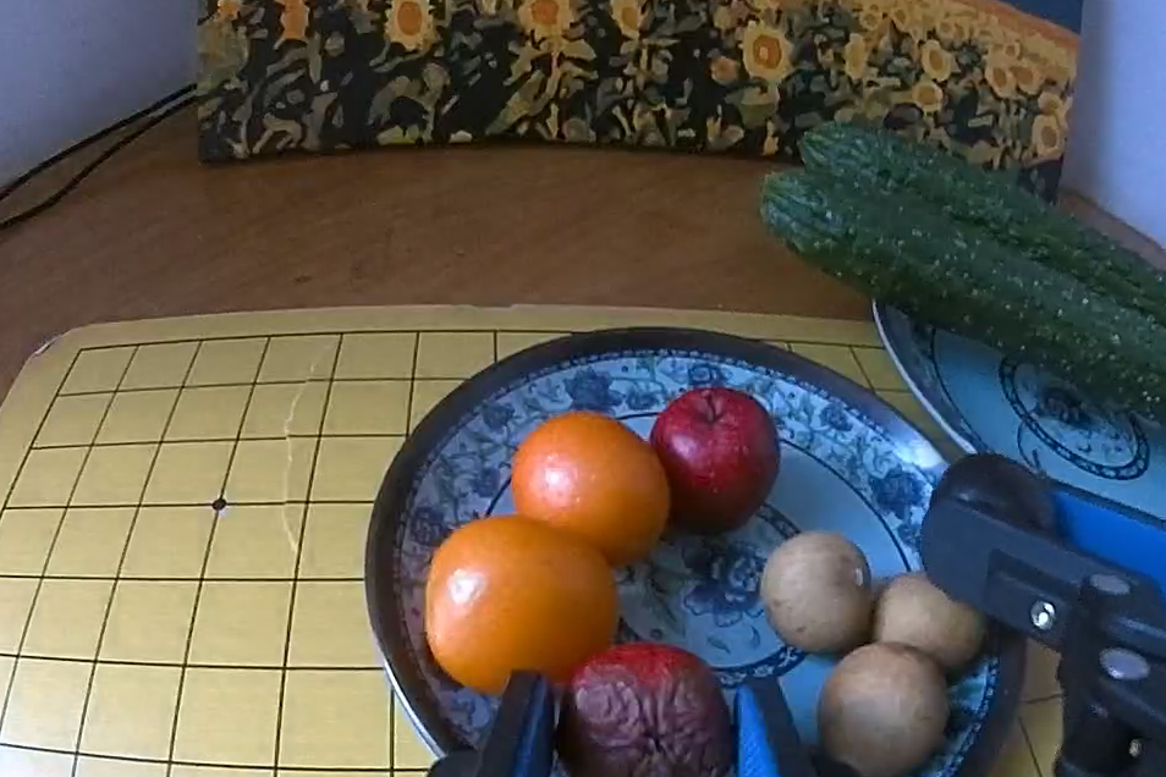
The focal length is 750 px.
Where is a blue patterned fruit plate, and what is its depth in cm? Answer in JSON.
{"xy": [864, 440], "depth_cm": 19.9}
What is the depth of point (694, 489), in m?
0.159
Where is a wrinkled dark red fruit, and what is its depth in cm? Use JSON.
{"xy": [644, 748], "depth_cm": 11.0}
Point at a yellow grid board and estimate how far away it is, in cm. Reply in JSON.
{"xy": [180, 550], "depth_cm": 15.4}
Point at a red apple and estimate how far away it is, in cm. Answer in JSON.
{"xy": [715, 458], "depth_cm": 15.8}
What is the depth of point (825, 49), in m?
0.325
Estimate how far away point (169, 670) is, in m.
0.135
